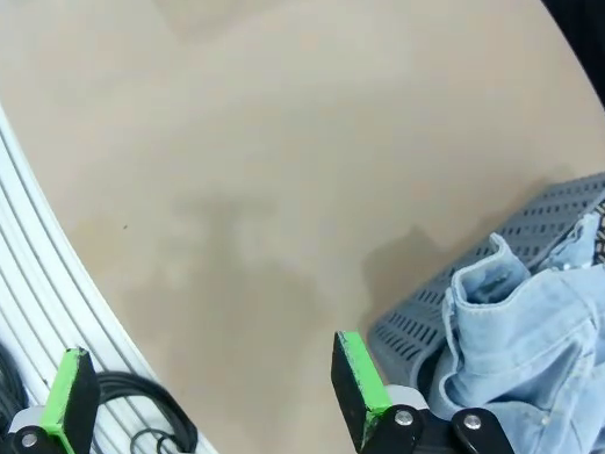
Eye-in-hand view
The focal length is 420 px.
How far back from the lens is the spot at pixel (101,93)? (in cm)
34.2
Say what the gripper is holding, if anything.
The gripper isn't holding anything between its fingers.
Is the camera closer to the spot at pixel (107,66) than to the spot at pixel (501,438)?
No
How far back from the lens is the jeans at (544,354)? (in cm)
20.0
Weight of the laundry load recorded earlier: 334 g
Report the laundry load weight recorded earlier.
The laundry load weight recorded earlier was 334 g.
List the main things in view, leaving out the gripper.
Grey basket, light blue denim, black cables, white ridged surface, beige surface
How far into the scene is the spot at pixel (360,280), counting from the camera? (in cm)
37.4
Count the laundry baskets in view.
There is one basket in view.
